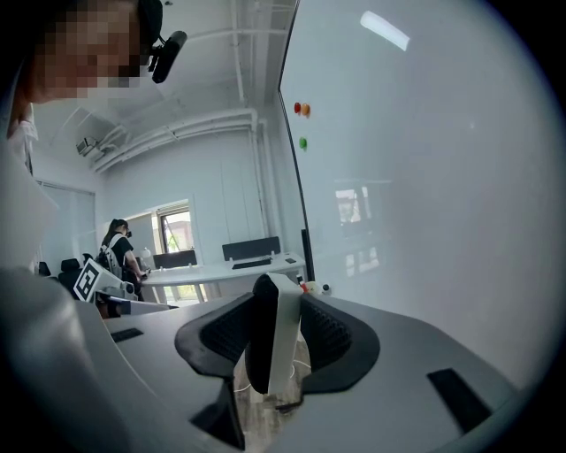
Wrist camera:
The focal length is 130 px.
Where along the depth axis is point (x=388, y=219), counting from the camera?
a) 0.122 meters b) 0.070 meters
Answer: a
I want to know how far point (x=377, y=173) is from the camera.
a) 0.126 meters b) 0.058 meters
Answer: a
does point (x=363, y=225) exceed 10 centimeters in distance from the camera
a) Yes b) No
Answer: a
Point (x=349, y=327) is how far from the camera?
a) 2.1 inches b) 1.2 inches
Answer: a
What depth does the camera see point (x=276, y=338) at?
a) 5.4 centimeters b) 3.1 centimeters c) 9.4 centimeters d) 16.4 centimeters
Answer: c
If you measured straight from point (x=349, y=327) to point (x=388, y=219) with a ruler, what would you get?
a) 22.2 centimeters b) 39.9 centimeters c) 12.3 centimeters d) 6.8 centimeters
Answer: c
